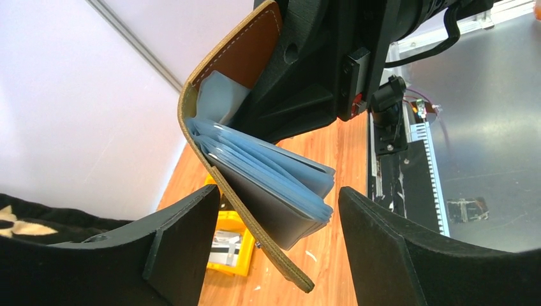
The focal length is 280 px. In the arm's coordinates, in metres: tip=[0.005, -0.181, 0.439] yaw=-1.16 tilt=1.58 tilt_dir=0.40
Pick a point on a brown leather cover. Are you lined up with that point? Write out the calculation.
Brown leather cover: pixel (239, 57)
Where the gripper would land if lowered vertically: (274, 190)
Offset right in the picture ~ 0.013 m (measured parallel to the ground, though from here the point appears left of the landing spot)
Offset up in the picture ~ 0.039 m
Picture right, in the arm's axes = (cos(yaw), sin(yaw)) = (cos(-1.16), sin(-1.16)) = (0.399, -0.917)
Picture up, in the arm's axes = (-sin(yaw), cos(yaw)) = (0.917, 0.399)
Move = offset right * picture right + offset up * picture up = 0.013 * (0.399, -0.917) + 0.039 * (0.917, 0.399) = (0.041, 0.004) m
Goal = tip + move = (0.005, -0.181) + (0.041, 0.004) = (0.046, -0.177) m
Distance to move = sqrt(0.041**2 + 0.004**2) = 0.041 m
Lined up (within 0.02 m)? 0.041 >= 0.02, so no
